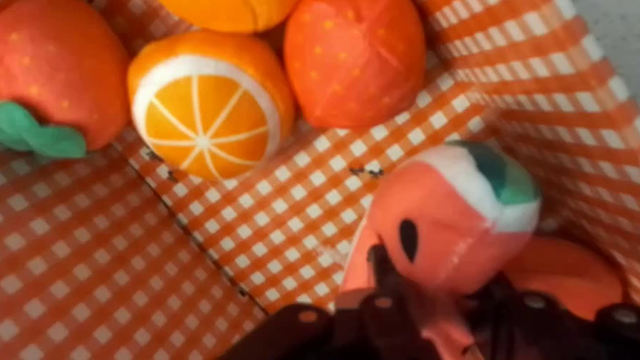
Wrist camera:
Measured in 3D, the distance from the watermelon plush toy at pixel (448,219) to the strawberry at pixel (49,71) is 128 mm.
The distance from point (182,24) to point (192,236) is 91 mm.
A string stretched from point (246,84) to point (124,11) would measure 71 mm.
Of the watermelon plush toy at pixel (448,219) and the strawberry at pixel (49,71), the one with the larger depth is the strawberry.
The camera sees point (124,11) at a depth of 206 mm.
